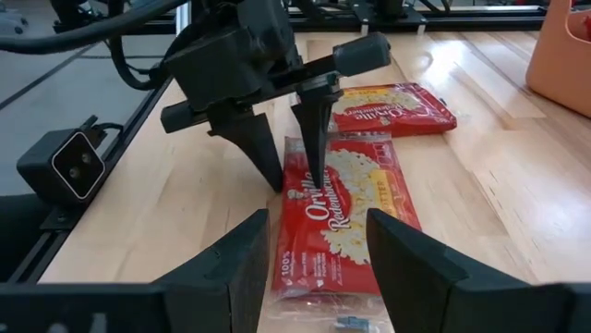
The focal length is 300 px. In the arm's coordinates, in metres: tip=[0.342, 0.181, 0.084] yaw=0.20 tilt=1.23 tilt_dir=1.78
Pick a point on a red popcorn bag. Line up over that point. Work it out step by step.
Red popcorn bag: at (323, 266)
Spot straight below the gripper: (315, 332)
Gap right in the picture ≈ 0.007 m
Gap up in the picture ≈ 0.034 m
Picture right, in the arm's axes = (cos(yaw), sin(yaw)) = (cos(0.20), sin(0.20)) = (0.980, 0.199)
Picture up, in the arm's axes = (-sin(yaw), cos(yaw)) = (-0.199, 0.980)
Move = gap right × picture right + gap up × picture up = 0.007 × (0.980, 0.199) + 0.034 × (-0.199, 0.980) = (0.000, 0.035) m
Target = tip + move = (0.342, 0.181) + (0.000, 0.035) = (0.342, 0.216) m
Distance to move = √(0.000² + 0.035²) = 0.035 m
Lined up before moving (within 0.02 m)? 0.035 ≥ 0.02, so no
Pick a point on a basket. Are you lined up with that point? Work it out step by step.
Basket: at (559, 70)
Spot straight below the gripper: (315, 332)
Gap right in the picture ≈ 0.297 m
Gap up in the picture ≈ 0.266 m
Picture right, in the arm's axes = (cos(yaw), sin(yaw)) = (cos(0.20), sin(0.20)) = (0.980, 0.199)
Picture up, in the arm's axes = (-sin(yaw), cos(yaw)) = (-0.199, 0.980)
Move = gap right × picture right + gap up × picture up = 0.297 × (0.980, 0.199) + 0.266 × (-0.199, 0.980) = (0.238, 0.320) m
Target = tip + move = (0.342, 0.181) + (0.238, 0.320) = (0.580, 0.501) m
Distance to move = √(0.238² + 0.320²) = 0.399 m
Lined up (within 0.02 m)? 0.399 ≥ 0.02, so no
